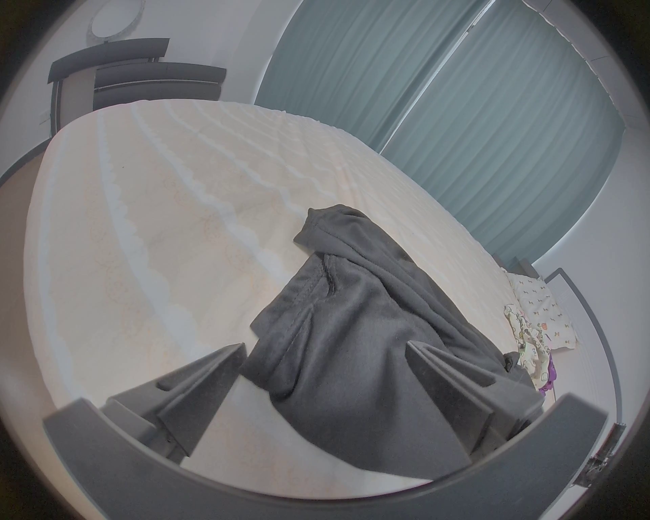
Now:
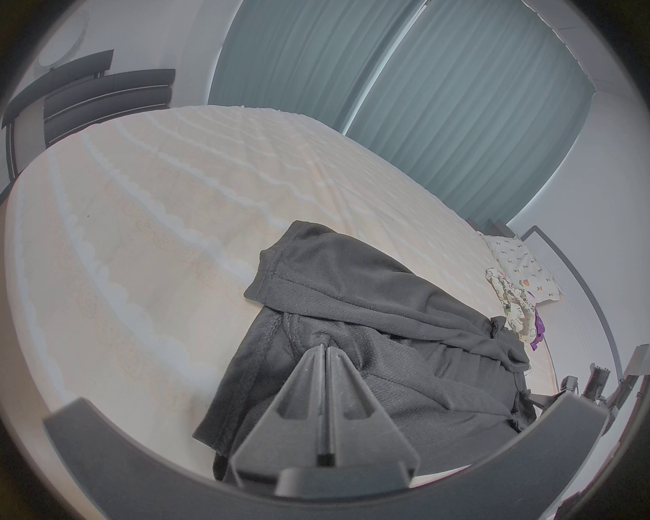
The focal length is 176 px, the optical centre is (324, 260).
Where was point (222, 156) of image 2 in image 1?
[256, 147]
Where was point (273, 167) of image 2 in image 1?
[301, 163]
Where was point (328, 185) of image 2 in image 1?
[352, 188]
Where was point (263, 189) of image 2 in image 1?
[287, 179]
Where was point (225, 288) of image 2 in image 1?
[226, 247]
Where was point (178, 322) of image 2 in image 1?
[171, 263]
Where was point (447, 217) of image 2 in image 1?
[472, 247]
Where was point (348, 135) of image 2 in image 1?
[383, 154]
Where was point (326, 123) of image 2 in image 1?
[363, 140]
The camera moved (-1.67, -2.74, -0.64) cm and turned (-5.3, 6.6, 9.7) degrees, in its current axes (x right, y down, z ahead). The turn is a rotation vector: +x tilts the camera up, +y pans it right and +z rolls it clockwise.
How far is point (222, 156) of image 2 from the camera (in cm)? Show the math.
Same point in image 1: (256, 147)
Lens distortion: too large to triangulate
Depth ≈ 23.1 cm
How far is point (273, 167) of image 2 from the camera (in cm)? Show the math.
Same point in image 1: (301, 163)
Lens distortion: too large to triangulate
Depth ≈ 26.7 cm
